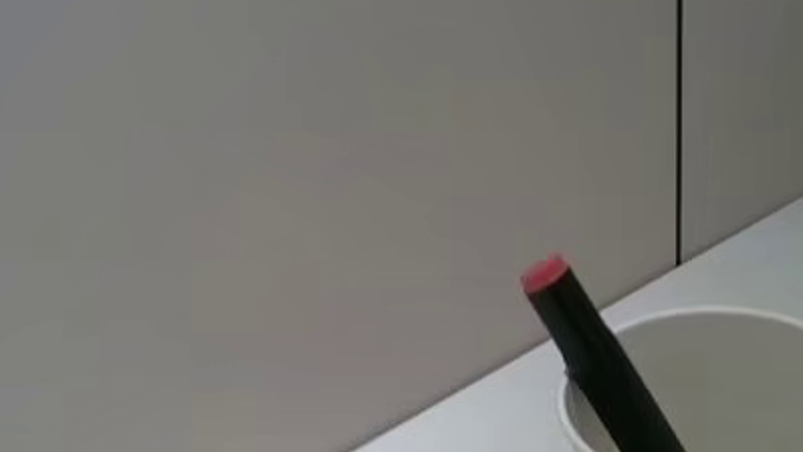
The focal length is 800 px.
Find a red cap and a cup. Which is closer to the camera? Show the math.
Red cap: pixel (541, 275), depth ≈ 22.6 cm
Cup: pixel (775, 406), depth ≈ 25.9 cm
Comparison: 22.6 < 25.9
Closer: red cap
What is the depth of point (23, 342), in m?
0.281
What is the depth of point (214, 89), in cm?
29.2
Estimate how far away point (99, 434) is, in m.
0.311
